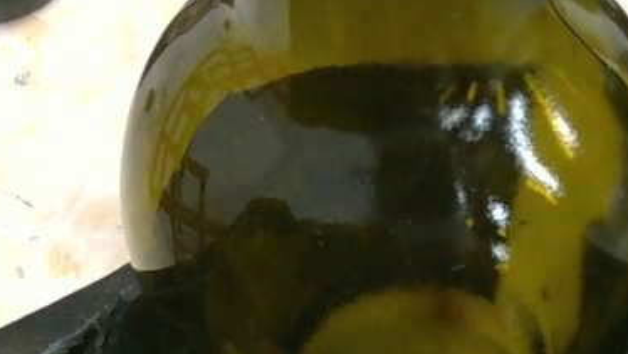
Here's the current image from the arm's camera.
i need the depth for the spot at x=306, y=333
Answer in centimetres.
Answer: 8.5 cm
What's the depth of the spot at x=318, y=217 in this frame? Answer in centimetres.
Answer: 8.0 cm
Is it the case that the spot at x=17, y=124 lies farther from the camera than the spot at x=313, y=230? True or false?
Answer: true
